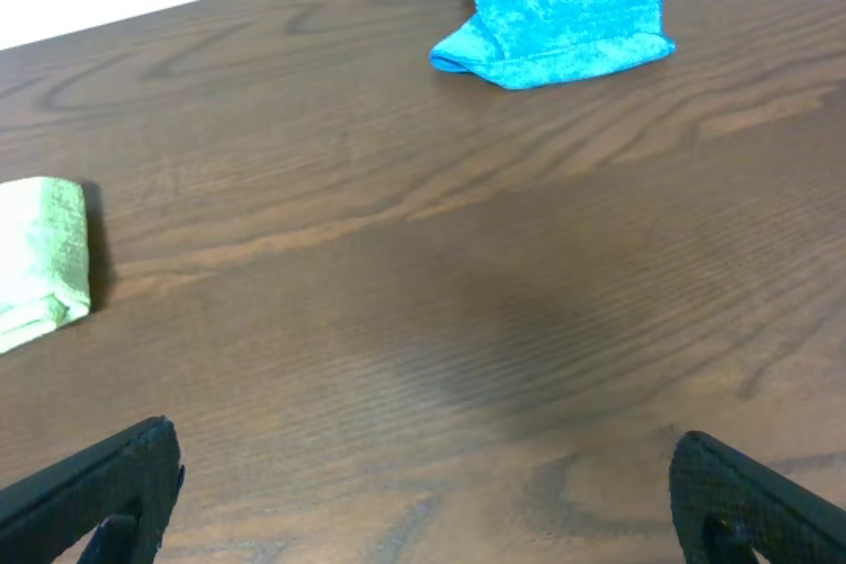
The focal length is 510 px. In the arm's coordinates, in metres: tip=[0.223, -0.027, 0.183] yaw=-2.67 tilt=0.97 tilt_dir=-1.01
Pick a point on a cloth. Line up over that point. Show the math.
Cloth: pixel (8, 263)
Spot straight below the gripper: (472, 538)
Error right in the picture ≈ -0.282 m
Error up in the picture ≈ 0.152 m
Picture right, in the arm's axes = (cos(yaw), sin(yaw)) = (cos(-2.67), sin(-2.67)) = (-0.891, -0.454)
Picture up, in the arm's axes = (-sin(yaw), cos(yaw)) = (0.454, -0.891)
Move = error right × picture right + error up × picture up = -0.282 × (-0.891, -0.454) + 0.152 × (0.454, -0.891) = (0.320, -0.007) m
Goal = tip + move = (0.223, -0.027) + (0.320, -0.007) = (0.543, -0.034) m
Length of the move = √(0.320² + (-0.007)²) = 0.320 m
Lined up before moving (within 0.02 m)? 0.320 ≥ 0.02, so no
